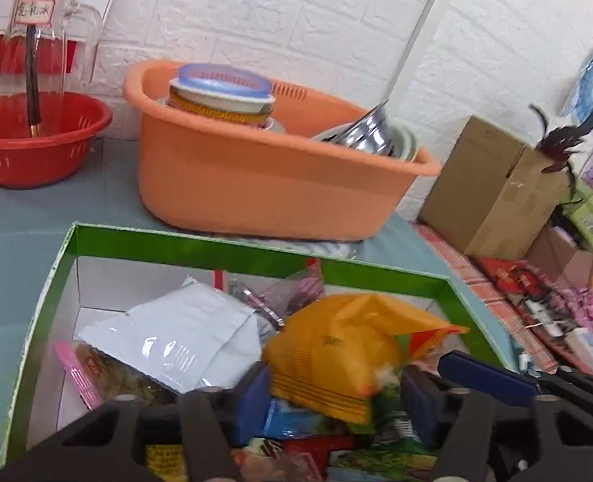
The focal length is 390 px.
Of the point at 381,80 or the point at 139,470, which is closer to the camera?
the point at 139,470

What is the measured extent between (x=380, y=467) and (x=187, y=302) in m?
0.11

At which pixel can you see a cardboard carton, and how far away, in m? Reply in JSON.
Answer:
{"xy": [489, 189], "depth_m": 0.641}

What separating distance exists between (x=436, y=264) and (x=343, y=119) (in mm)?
241

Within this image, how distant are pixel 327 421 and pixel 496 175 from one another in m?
0.62

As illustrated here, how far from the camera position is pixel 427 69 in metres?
0.58

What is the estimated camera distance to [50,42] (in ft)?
1.00

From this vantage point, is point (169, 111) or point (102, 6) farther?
point (102, 6)

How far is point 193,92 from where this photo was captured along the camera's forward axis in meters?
0.33

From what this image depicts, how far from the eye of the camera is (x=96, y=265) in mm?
211

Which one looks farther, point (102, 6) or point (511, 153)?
point (511, 153)

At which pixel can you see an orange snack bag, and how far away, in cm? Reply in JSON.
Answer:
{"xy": [331, 341], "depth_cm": 13.8}

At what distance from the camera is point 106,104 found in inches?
17.28

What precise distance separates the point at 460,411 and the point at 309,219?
11.39 inches

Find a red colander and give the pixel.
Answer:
[34,136]

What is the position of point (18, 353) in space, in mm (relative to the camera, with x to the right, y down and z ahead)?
(-173, 62, 187)

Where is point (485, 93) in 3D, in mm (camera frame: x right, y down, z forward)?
(355, -295, 656)

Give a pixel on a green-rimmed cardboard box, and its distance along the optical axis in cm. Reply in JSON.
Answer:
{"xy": [200, 244], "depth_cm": 22.4}

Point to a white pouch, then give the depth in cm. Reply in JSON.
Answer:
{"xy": [184, 331], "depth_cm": 15.1}

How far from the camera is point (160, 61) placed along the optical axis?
0.41 m

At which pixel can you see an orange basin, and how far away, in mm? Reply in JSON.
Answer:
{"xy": [268, 173], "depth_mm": 309}

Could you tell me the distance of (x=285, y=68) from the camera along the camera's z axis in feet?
1.67

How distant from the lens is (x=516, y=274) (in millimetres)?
704
